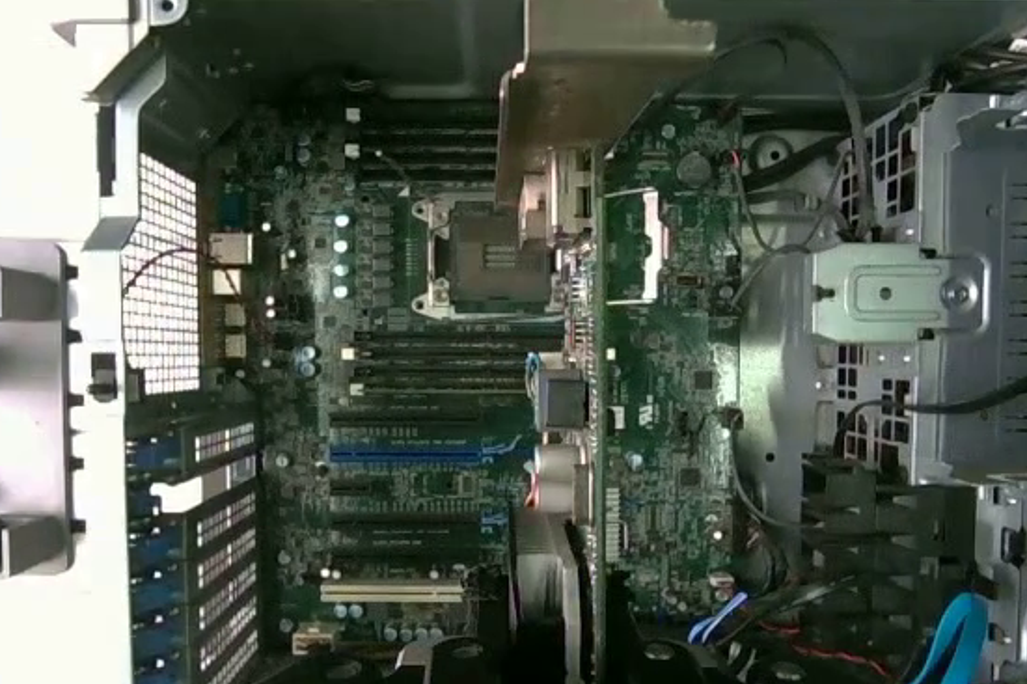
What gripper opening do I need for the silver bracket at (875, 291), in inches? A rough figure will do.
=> about 2 in
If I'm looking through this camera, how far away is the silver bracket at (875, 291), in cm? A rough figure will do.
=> about 36 cm
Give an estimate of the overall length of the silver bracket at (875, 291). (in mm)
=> about 85 mm
